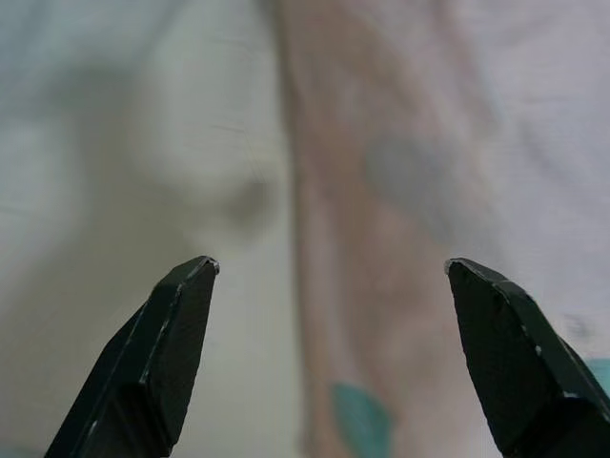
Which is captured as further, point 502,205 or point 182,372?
point 502,205

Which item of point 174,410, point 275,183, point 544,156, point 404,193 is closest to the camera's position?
point 174,410

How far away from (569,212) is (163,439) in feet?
0.504

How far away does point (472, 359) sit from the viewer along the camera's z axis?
0.313 ft

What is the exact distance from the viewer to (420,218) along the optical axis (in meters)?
0.184

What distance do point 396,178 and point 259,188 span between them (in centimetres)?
10.3

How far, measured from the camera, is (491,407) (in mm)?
84

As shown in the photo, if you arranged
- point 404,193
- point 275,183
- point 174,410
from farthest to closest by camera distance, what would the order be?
point 275,183, point 404,193, point 174,410

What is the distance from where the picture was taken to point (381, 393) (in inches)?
8.23

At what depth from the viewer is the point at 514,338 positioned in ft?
0.255

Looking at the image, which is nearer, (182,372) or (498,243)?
(182,372)

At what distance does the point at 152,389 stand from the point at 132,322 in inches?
0.59

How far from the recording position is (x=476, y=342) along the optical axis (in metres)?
0.094

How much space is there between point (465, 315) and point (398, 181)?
0.349 ft

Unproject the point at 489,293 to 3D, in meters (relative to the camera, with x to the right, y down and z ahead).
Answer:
(0.042, 0.015, 0.088)

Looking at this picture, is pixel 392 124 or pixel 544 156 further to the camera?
pixel 392 124

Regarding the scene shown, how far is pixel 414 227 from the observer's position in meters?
0.187

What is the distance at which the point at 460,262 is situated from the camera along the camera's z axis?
106 mm

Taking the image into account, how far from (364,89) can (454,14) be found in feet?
0.198

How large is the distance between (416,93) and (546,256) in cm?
9.1

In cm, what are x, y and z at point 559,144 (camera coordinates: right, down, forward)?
(9.6, -3.2, 14.6)

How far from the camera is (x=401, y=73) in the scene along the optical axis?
187mm

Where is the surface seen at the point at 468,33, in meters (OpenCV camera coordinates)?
(0.068, -0.082, 0.162)
